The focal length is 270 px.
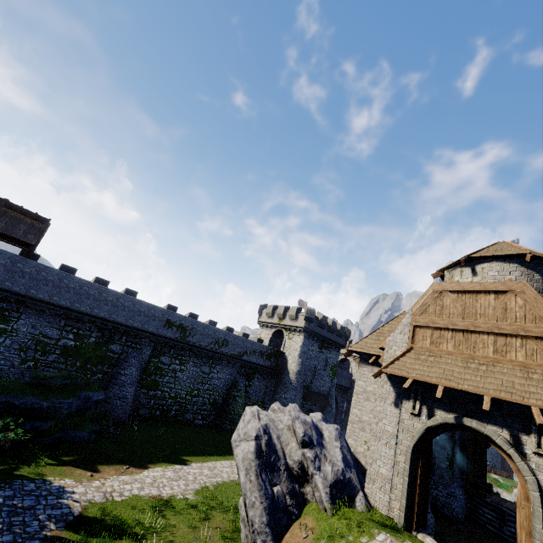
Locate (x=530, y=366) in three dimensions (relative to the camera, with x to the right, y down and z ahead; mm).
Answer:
(8443, 3109, 8844)

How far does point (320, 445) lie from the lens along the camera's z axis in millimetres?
11094

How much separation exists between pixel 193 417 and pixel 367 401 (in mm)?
22160

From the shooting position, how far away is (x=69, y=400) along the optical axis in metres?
18.1

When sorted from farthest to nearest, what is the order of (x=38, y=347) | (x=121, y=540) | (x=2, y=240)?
(x=2, y=240)
(x=38, y=347)
(x=121, y=540)

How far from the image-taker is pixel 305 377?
124 ft

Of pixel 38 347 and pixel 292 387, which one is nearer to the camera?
pixel 38 347

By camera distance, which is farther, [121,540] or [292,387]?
[292,387]

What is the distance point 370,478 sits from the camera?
10547mm

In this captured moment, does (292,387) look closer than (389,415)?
No

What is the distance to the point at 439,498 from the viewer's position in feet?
48.8

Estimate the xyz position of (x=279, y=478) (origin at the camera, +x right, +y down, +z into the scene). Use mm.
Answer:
(310, 7987, 10453)

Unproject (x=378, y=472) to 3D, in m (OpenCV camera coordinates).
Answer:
(4.13, 7.73, 10.45)

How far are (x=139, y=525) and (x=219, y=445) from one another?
14307mm

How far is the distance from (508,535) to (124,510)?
19.2m

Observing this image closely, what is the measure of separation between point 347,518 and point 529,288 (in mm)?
10210

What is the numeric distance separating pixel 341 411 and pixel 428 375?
4515cm

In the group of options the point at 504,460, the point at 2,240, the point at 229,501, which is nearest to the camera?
the point at 229,501

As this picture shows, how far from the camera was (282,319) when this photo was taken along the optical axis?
41.7 meters

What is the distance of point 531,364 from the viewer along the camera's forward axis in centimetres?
886

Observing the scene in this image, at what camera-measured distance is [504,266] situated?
1331 cm

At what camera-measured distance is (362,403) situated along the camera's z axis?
48.7 ft

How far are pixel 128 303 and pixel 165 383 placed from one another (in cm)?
919
